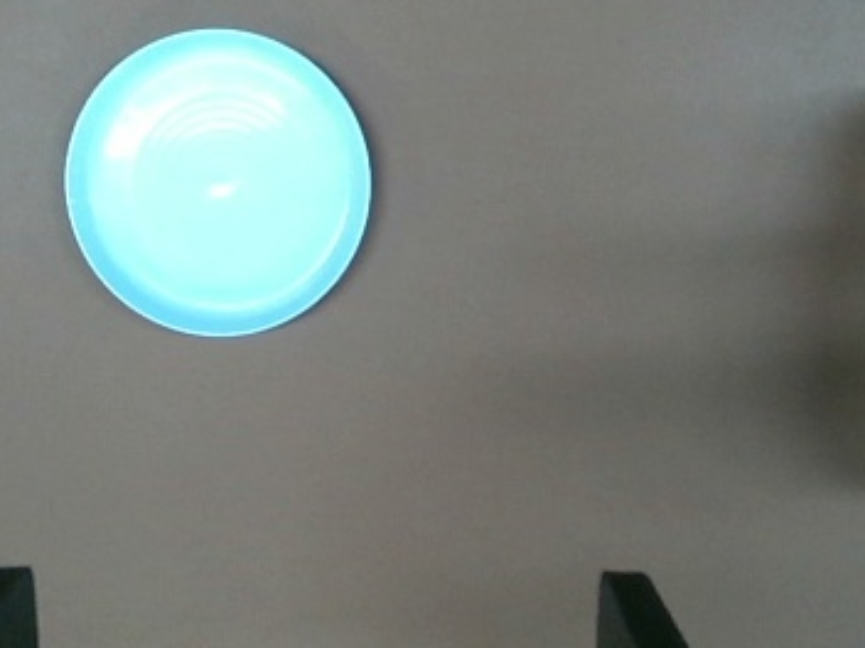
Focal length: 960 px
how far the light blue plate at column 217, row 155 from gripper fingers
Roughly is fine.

45 centimeters.

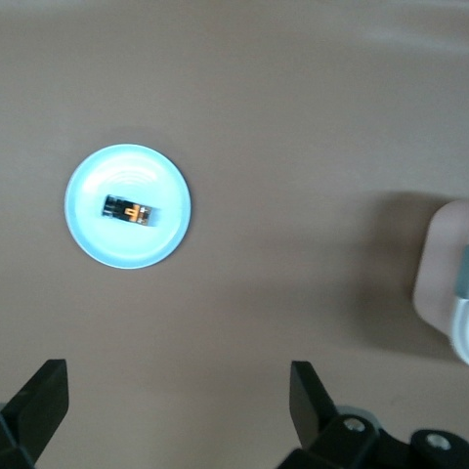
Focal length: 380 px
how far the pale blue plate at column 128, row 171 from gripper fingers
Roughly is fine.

45 centimeters.

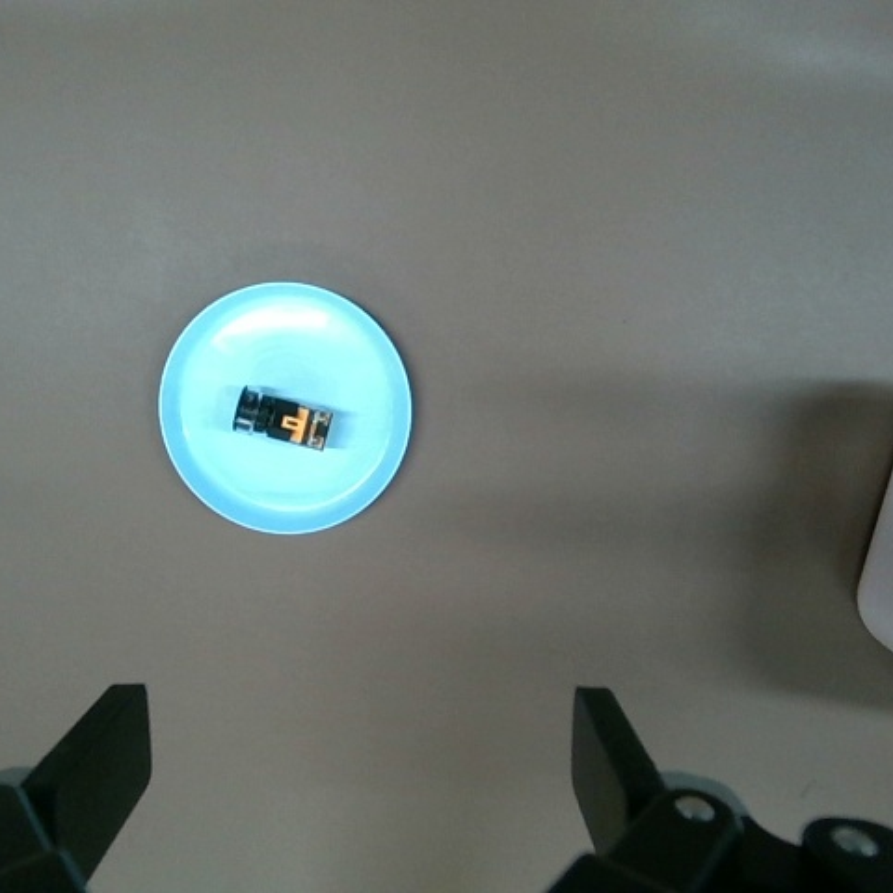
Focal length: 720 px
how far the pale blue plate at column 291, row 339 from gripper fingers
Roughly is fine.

40 centimeters.

